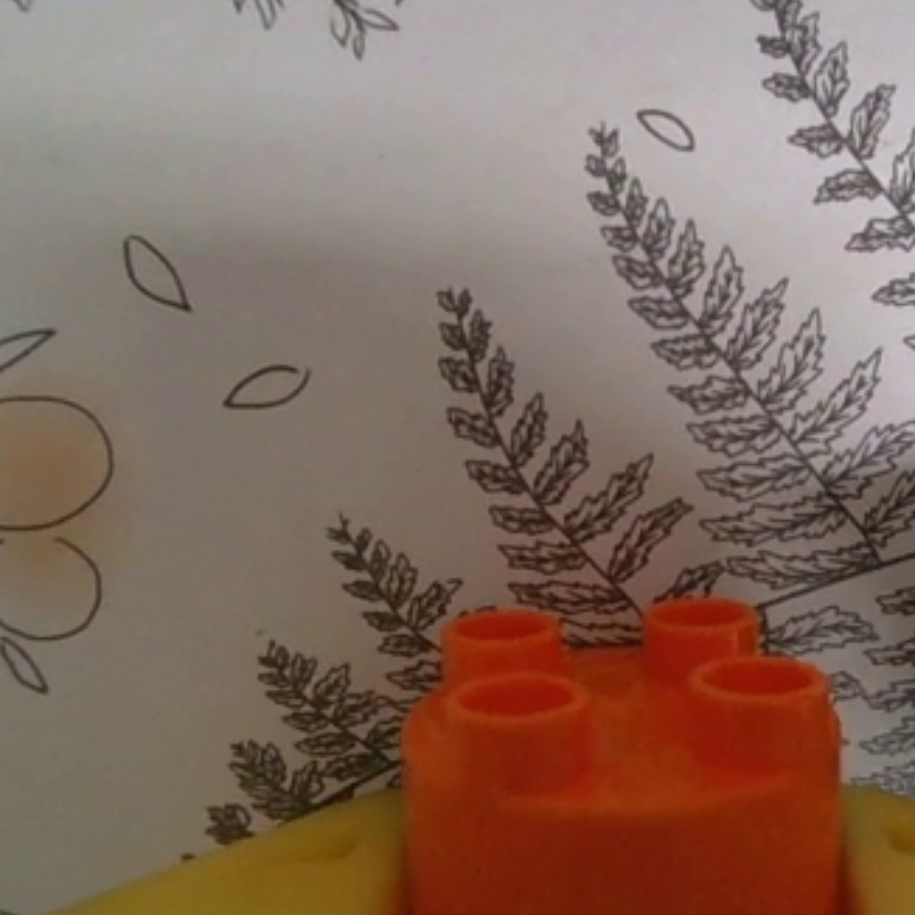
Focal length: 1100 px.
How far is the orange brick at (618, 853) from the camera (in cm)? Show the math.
Real size ~ 3.0 cm
Opposite edges: (408, 853), (840, 853)
Apparent size = 840 - 408 = 432 px
Depth = focal length * real size / apparent size = 1100 * 3.0 / 432 = 7.6 cm
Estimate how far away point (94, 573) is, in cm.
8.8
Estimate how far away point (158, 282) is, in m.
0.086
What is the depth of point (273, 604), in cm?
9.0
